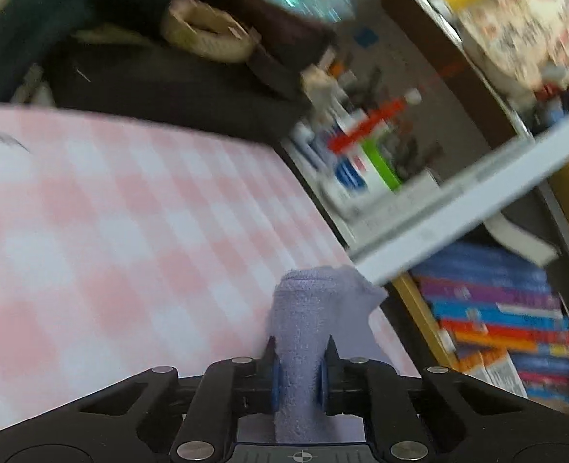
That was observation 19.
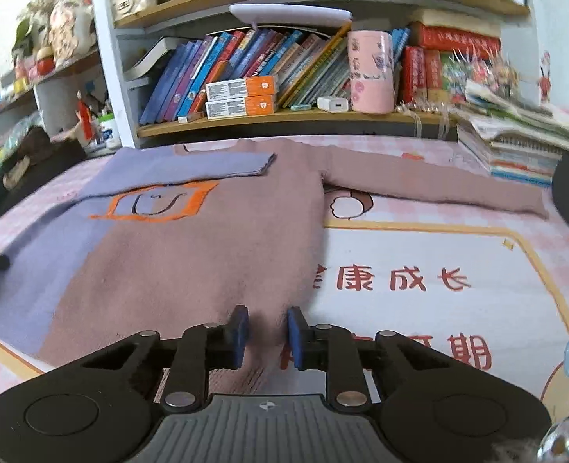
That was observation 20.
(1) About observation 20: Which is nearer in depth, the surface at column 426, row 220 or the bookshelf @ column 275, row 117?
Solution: the surface at column 426, row 220
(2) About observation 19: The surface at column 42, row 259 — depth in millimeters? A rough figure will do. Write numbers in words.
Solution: one hundred twenty-two millimetres
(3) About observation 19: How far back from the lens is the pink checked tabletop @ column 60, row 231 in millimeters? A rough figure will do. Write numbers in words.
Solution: one hundred thirty-six millimetres
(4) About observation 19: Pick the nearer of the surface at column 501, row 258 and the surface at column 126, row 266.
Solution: the surface at column 126, row 266
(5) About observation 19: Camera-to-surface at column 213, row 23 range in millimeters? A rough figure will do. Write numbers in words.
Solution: three hundred twenty-two millimetres
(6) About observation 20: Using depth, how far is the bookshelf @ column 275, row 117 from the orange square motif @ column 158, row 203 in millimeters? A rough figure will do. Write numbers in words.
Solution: three hundred thirty-eight millimetres
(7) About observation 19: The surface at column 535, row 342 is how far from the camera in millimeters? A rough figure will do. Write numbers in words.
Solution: four hundred fifty-nine millimetres
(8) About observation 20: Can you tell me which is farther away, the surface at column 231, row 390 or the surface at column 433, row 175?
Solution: the surface at column 433, row 175
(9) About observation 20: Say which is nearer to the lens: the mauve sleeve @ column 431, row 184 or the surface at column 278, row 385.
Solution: the surface at column 278, row 385
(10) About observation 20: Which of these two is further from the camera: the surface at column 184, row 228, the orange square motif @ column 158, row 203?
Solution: the orange square motif @ column 158, row 203
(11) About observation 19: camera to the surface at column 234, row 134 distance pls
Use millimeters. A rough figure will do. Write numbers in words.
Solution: three hundred seventy-two millimetres
